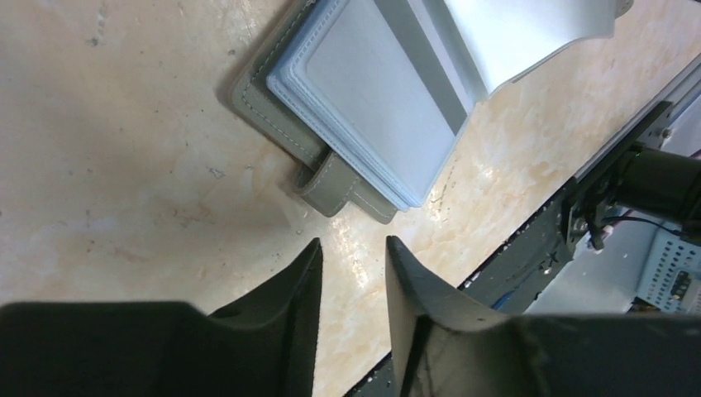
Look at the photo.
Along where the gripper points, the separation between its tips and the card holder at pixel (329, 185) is 0.015 m.
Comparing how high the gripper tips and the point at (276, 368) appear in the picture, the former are higher.
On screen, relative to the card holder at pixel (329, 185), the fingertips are lower.
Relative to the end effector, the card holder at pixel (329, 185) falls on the left.
